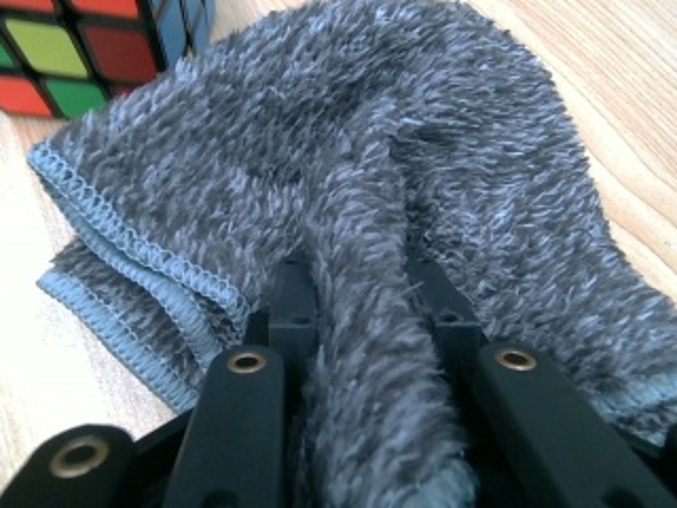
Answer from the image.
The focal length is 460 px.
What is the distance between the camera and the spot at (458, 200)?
9.9 centimetres
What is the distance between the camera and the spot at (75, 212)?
8.6 centimetres
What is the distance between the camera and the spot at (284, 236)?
9.4 centimetres
